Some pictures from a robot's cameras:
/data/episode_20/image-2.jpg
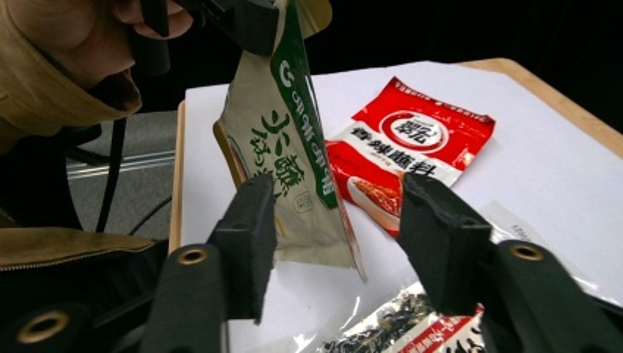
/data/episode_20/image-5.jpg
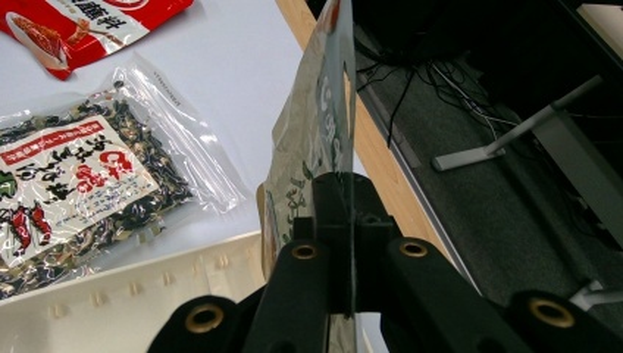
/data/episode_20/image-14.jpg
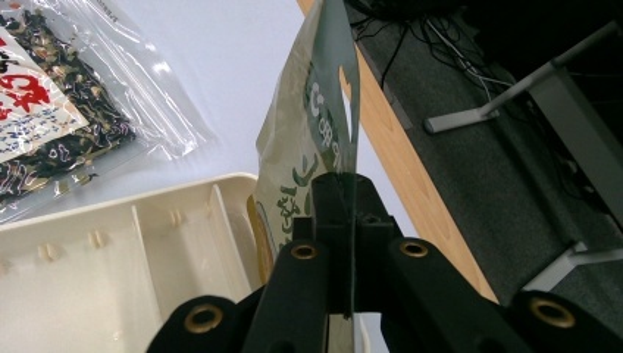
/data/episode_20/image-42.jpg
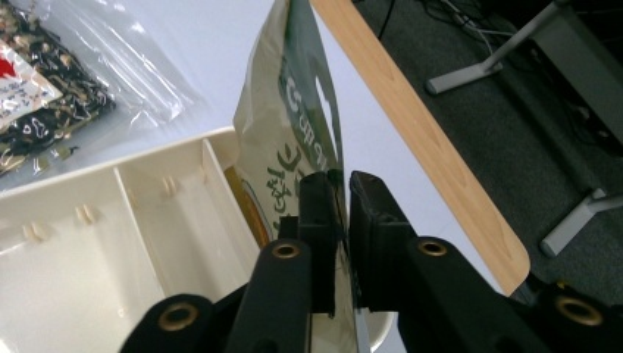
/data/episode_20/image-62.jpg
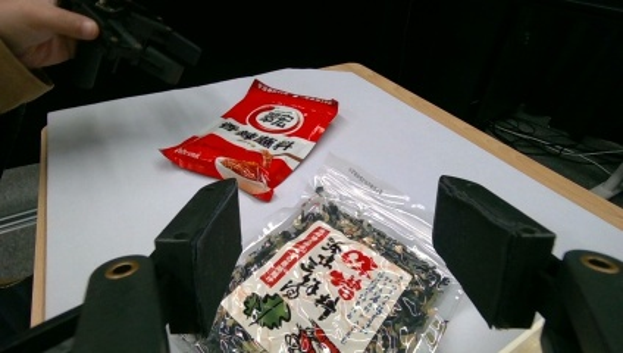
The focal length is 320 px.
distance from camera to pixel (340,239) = 292 millimeters
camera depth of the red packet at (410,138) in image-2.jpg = 388 millimeters
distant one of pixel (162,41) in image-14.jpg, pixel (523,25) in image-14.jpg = pixel (523,25) in image-14.jpg
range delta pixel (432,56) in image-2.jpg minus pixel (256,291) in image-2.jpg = 1290 millimeters
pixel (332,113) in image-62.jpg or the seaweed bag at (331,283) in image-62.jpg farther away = pixel (332,113) in image-62.jpg
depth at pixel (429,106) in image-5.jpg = 1691 millimeters
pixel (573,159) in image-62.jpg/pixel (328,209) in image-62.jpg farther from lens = pixel (573,159) in image-62.jpg
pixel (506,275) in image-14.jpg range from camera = 1288 millimeters
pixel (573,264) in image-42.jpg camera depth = 1250 millimeters
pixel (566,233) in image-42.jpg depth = 1278 millimeters
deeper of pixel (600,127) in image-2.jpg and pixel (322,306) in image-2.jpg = pixel (600,127) in image-2.jpg
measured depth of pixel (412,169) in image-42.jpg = 306 millimeters
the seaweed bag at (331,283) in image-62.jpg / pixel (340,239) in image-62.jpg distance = 48 millimeters
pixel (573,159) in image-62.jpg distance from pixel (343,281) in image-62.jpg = 1915 millimeters
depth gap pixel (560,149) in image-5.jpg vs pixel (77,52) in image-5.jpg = 1036 millimeters
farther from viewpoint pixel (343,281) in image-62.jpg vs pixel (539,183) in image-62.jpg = pixel (539,183) in image-62.jpg
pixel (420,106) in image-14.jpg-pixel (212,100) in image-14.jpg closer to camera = pixel (212,100) in image-14.jpg
